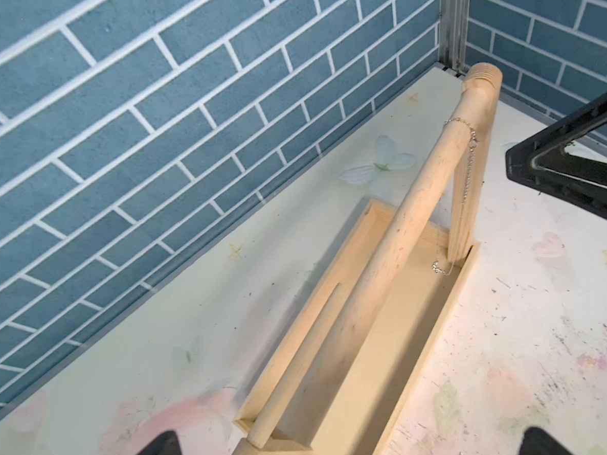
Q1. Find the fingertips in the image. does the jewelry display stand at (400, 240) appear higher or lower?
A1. higher

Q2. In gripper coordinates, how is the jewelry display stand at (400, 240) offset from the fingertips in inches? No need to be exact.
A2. right 1 in, up 0 in, forward 4 in

